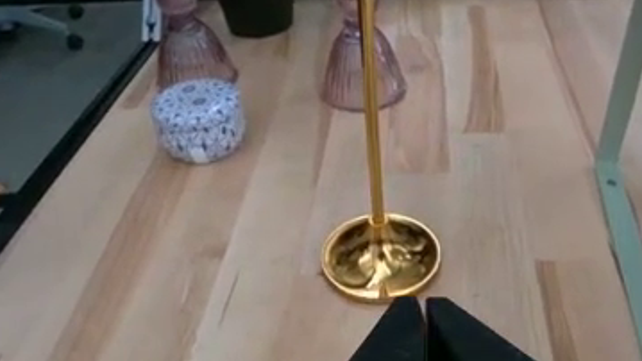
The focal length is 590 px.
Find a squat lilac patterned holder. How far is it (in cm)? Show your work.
Pixel: (195, 108)
Opposite edges: (157, 131), (242, 111)
Size in the image = sqrt((242 - 157)^2 + (131 - 111)^2) = 87 px
True size: about 5.8 cm
Depth = focal length * true size / size in the image = 590 * 5.8 / 87 = 39.3 cm
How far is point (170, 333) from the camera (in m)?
0.300
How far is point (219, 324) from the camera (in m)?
0.303
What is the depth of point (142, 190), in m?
0.393
